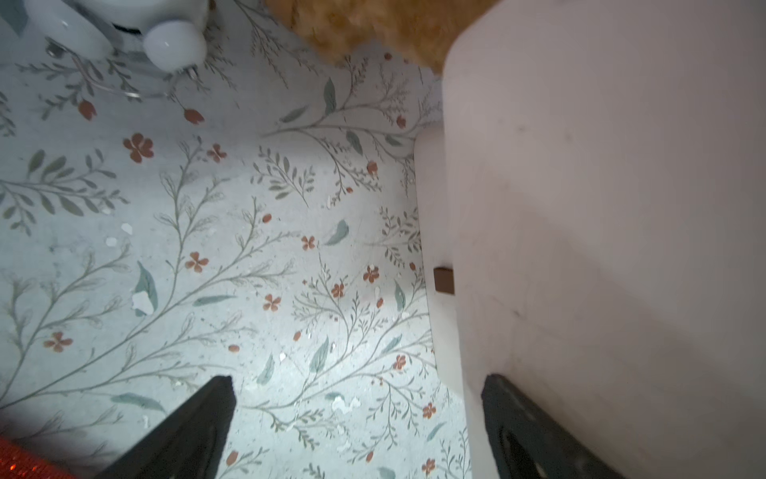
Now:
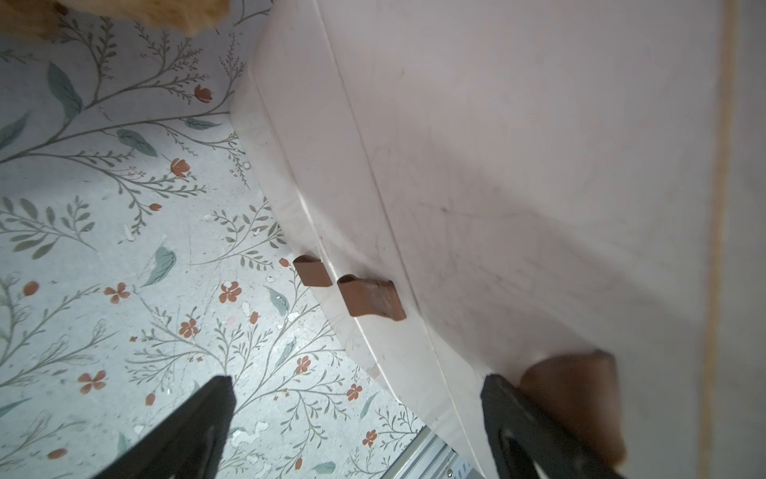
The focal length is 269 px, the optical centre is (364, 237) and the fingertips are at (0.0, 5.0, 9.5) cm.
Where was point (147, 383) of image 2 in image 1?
[300, 321]
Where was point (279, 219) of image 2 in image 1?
[421, 230]
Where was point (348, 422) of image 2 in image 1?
[417, 438]
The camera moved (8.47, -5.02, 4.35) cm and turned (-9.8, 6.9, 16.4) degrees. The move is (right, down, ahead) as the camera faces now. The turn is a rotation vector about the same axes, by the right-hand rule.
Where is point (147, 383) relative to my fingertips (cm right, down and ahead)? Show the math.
Same point in image 1: (300, 321)
Lens distortion: small
Corrected for the turn = (300, 321) rotated by (9.8, -6.9, -16.4) degrees = (289, 294)
Shift in x = 289 - 147 = 142 px
Pixels from centre = 289 - 364 = -75 px
Depth = (focal length · move right - pixels from centre · move ahead) / shift = (269 · 8.47 - (-75) · 4.35) / 142 = (2278.43 - (-326.25)) / 142 = 2604.68 / 142 = 18.3 cm
Right of the camera ≈ -14.8 cm
Down from the camera ≈ 9.3 cm
Offset = (right, down, depth) - fingertips = (-14.8, 9.3, 18.3) - (0.0, 5.0, 9.5) = (-14.8, 4.3, 8.8) cm
Between the fingers? no
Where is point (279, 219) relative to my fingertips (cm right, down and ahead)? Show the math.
Same point in image 1: (421, 230)
Lens distortion: small
Corrected for the turn = (421, 230) rotated by (9.8, -6.9, -16.4) degrees = (378, 173)
Shift in x = 378 - 279 = 99 px
Pixels from centre = 378 - 364 = 14 px
Depth = (focal length · move right - pixels from centre · move ahead) / shift = (269 · 8.47 - 14 · 4.35) / 99 = (2278.43 - 60.9) / 99 = 2217.53 / 99 = 22.4 cm
Right of the camera = (x - centre x) · depth / focal length = (279 - 364) · 22.4 / 269 = -7.1 cm
Down from the camera = (y - centre y) · depth / focal length = (219 - 237) · 22.4 / 269 = -1.5 cm
Offset = (right, down, depth) - fingertips = (-7.1, -1.5, 22.4) - (0.0, 5.0, 9.5) = (-7.1, -6.5, 12.9) cm
Between the fingers? no
